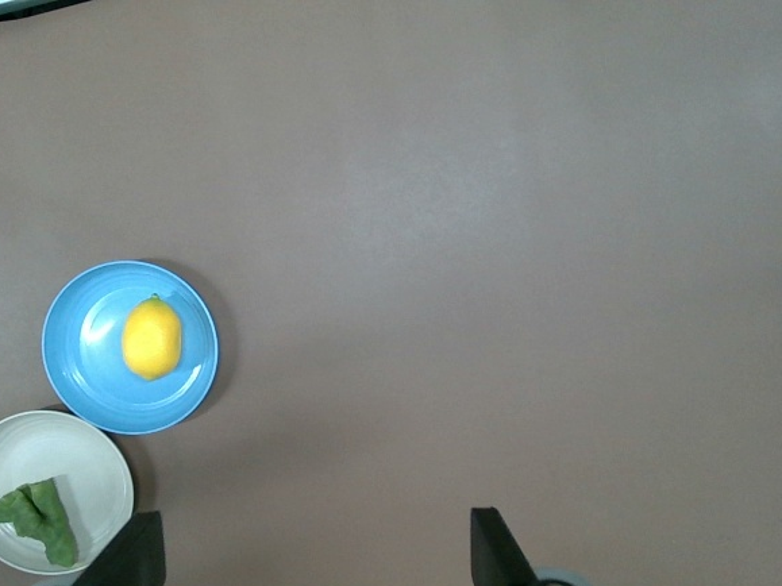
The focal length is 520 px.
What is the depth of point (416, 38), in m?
0.579
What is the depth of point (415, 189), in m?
0.596
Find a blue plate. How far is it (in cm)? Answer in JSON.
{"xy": [87, 371], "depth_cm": 60.3}
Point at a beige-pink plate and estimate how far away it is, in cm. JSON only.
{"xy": [6, 461], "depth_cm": 61.5}
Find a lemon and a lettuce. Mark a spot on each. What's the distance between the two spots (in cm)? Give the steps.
Lemon: at (150, 339), depth ≈ 54.8 cm
Lettuce: at (37, 516), depth ≈ 59.6 cm
Gap in the image plane ≈ 25.5 cm
Depth gap = 59.6 − 54.8 = 4.8 cm
Total distance = √(gap in the image plane² + depth gap²) = √(25.5² + 4.8²) = 25.9 cm
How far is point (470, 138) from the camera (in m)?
0.590
